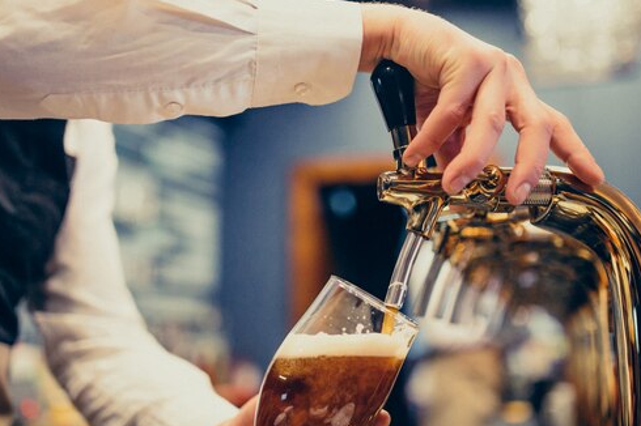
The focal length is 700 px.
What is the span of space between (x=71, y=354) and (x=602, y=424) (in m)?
1.02

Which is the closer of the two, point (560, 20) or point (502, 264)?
point (502, 264)

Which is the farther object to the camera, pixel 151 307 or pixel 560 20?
pixel 151 307

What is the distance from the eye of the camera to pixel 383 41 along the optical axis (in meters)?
0.67

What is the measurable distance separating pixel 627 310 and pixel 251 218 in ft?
13.9

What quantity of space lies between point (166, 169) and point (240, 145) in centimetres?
56

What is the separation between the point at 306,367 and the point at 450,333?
11.9ft

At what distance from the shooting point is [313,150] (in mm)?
4479

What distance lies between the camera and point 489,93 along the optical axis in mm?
605

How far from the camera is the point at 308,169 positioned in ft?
14.7

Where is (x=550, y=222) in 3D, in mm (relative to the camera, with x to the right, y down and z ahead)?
(221, 10, 676)

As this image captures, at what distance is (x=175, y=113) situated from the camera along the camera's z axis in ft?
2.20

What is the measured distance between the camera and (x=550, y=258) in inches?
46.5

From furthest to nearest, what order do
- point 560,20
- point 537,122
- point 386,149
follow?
point 386,149
point 560,20
point 537,122

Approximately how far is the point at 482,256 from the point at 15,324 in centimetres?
79

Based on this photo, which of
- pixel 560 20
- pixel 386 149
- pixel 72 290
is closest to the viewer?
pixel 72 290

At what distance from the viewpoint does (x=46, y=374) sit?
2.70 metres

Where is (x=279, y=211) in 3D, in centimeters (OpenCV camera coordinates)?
(-28, -1, 470)

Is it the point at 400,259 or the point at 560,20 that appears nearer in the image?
the point at 400,259

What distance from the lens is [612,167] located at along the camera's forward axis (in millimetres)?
3677

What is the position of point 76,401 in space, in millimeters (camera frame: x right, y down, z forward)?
(-424, 328, 1210)

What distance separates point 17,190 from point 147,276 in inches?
124

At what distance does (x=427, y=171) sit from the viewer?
0.63 meters
